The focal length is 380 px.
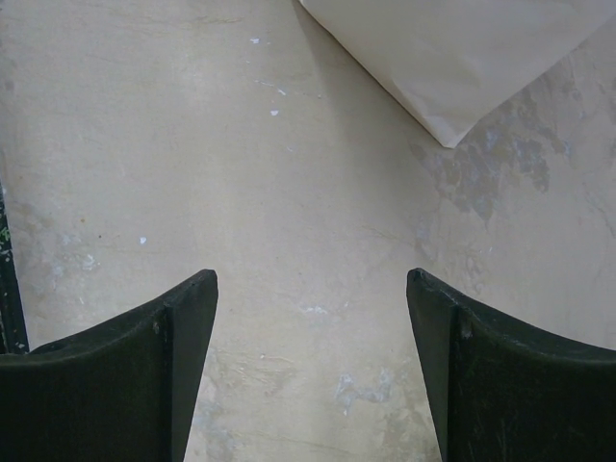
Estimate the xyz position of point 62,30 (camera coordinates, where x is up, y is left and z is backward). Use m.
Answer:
(0.175, 0.215, -0.318)

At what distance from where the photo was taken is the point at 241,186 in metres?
0.343

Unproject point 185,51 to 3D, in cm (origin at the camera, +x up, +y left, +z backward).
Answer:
(16.7, 11.7, -34.0)

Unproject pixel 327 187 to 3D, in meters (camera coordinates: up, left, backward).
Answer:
(0.047, -0.013, -0.362)

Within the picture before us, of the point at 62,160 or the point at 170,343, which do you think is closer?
the point at 170,343

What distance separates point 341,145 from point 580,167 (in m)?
0.293

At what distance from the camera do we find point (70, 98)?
1.034 feet

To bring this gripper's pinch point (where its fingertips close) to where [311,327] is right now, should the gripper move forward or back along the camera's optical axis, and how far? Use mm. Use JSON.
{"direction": "forward", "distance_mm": 199}

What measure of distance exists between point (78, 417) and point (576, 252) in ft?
1.624

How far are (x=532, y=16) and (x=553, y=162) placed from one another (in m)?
0.254

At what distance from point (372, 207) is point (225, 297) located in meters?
0.163

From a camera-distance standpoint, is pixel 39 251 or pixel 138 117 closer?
pixel 39 251

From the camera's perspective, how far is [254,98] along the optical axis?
35.2 centimetres

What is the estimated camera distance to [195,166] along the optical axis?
0.335 meters

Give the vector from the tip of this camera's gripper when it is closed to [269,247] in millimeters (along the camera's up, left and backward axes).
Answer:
(5, 39, -196)

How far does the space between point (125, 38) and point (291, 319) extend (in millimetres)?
290

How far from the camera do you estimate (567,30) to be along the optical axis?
234mm

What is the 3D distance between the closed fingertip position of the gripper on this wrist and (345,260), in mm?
213

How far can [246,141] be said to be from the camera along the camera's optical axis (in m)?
0.347

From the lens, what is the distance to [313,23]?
371 mm

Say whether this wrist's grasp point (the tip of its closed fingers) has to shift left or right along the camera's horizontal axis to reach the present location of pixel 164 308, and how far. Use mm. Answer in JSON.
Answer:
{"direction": "left", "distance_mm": 40}

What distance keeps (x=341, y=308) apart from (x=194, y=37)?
11.20 inches

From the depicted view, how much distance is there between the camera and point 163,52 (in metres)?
0.336

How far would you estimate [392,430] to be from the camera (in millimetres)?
359

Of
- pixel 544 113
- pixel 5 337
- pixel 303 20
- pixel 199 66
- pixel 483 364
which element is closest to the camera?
pixel 483 364

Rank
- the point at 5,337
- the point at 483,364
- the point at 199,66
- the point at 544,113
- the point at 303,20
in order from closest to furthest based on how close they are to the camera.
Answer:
the point at 483,364 → the point at 5,337 → the point at 199,66 → the point at 303,20 → the point at 544,113

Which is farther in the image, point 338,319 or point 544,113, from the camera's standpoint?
point 544,113
